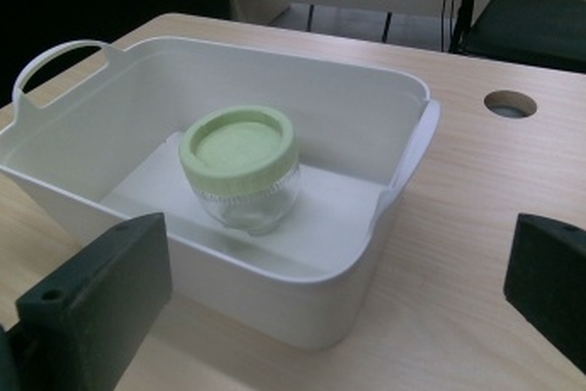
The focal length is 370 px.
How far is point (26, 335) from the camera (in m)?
0.06
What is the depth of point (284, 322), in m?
0.20
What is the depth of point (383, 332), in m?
0.23
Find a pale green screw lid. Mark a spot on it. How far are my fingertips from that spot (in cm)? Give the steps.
Where the fingertips would meet: pixel (332, 225), depth ≈ 11.2 cm
Pale green screw lid: pixel (236, 148), depth ≈ 25.3 cm
Ahead = object depth - fingertip depth = 25.3 - 11.2 = 14.1 cm
Right of the fingertips ≈ -5.4 cm
Down from the fingertips ≈ -4.4 cm
Total distance = √(ahead² + right² + down²) = √(14.1² + (-5.4)² + (-4.4)²) = 15.7 cm
